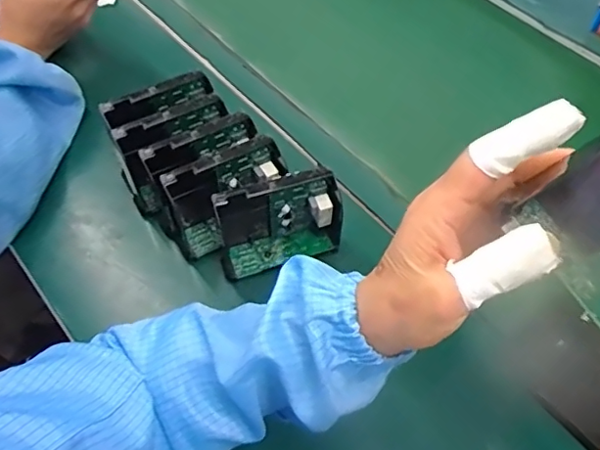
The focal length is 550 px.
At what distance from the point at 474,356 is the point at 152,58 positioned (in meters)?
0.661

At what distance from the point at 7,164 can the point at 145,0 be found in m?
0.386

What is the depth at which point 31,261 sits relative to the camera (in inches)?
20.93

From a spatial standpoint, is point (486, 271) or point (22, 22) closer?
point (486, 271)

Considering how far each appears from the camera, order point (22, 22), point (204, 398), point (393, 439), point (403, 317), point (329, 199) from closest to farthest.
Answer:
point (403, 317) < point (204, 398) < point (393, 439) < point (329, 199) < point (22, 22)

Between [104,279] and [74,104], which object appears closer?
[104,279]

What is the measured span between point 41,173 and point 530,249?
1.582ft

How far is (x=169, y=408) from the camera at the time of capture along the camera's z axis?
34.2cm

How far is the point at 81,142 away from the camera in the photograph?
617mm

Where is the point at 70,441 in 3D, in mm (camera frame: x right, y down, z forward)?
(-115, 109, 279)

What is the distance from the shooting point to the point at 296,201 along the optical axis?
49.7 centimetres

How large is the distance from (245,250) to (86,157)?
22.5 centimetres

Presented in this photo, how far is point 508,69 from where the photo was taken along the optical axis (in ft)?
4.637

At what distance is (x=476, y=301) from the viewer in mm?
260

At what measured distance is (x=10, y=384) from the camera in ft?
1.024

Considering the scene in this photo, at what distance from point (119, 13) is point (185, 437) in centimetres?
64.1

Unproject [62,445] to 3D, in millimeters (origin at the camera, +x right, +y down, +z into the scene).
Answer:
(-117, 109, 274)

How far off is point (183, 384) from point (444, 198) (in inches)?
7.82

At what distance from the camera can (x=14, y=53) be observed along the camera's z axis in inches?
21.68

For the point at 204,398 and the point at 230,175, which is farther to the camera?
the point at 230,175

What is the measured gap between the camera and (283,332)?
1.037 ft

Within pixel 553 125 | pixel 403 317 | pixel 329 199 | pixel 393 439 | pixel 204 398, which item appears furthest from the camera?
pixel 329 199

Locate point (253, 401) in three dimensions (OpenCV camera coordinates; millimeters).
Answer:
(-28, 107, 333)
